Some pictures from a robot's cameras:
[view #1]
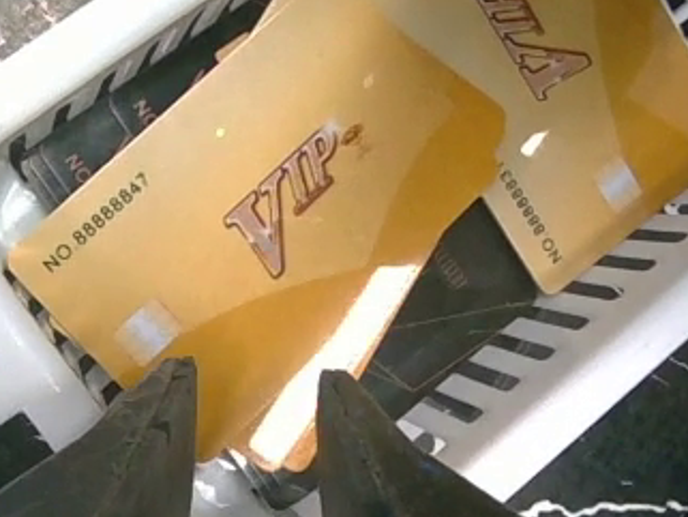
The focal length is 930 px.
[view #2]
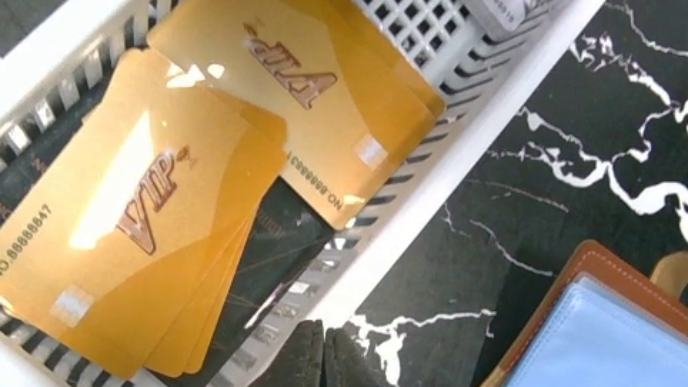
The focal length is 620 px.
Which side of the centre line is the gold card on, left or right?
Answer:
left
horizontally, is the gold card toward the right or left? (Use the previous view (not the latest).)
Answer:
left
